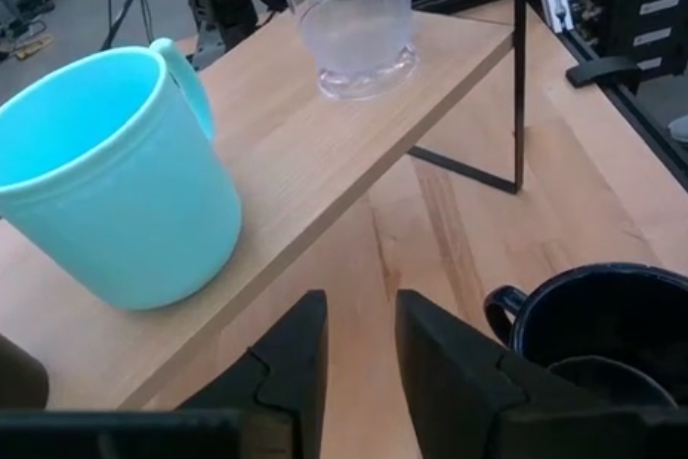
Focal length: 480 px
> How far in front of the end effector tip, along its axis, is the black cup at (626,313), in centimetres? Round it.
13
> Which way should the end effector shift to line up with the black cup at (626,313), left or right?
right
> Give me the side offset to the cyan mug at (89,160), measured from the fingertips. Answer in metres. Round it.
left: 0.08
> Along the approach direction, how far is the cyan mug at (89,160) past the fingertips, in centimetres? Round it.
6
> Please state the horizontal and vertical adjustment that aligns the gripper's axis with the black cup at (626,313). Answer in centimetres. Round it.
right: 15, down: 7
